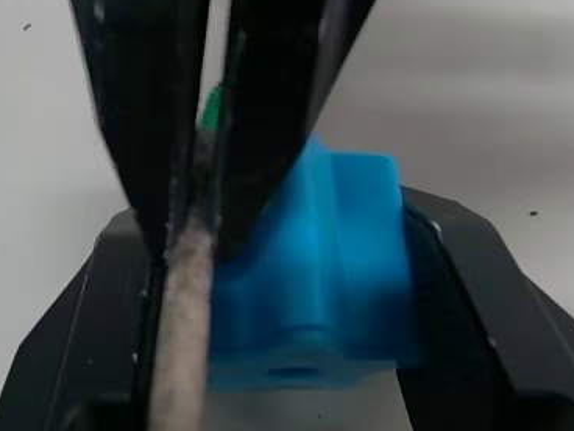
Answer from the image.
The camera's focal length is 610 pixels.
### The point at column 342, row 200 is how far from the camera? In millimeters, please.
82 mm

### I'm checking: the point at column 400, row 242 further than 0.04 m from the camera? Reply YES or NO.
YES

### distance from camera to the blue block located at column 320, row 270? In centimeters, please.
7.3 cm

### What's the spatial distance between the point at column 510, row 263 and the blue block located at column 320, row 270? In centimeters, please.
2.2 cm

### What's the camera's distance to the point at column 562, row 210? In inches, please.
4.2 in

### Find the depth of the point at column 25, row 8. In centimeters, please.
11.3 cm

